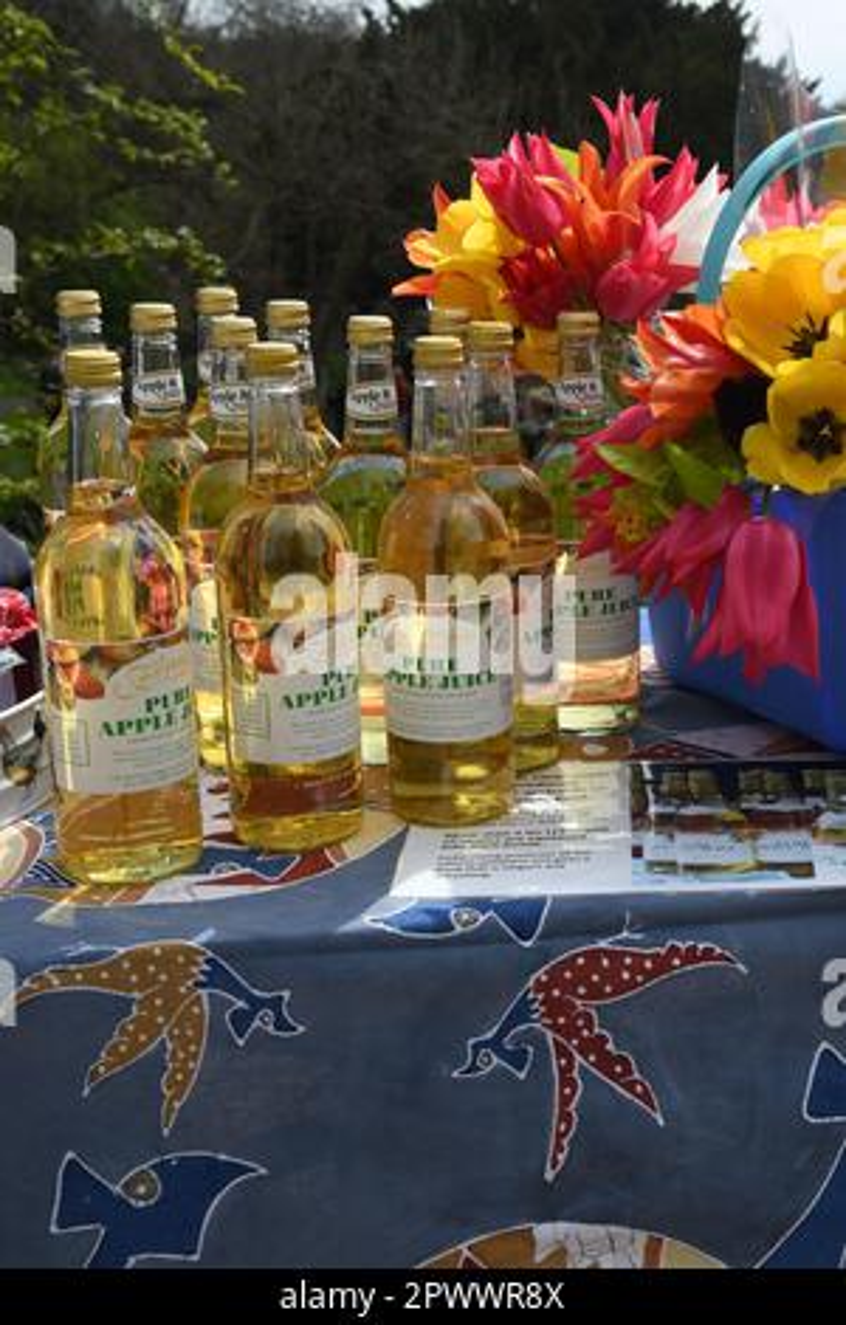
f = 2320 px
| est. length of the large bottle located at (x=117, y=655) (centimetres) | 31 |
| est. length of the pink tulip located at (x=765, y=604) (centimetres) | 9 |
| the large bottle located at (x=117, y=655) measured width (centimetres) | 8 |
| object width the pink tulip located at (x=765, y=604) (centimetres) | 6 |
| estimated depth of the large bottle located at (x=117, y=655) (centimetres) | 132 |
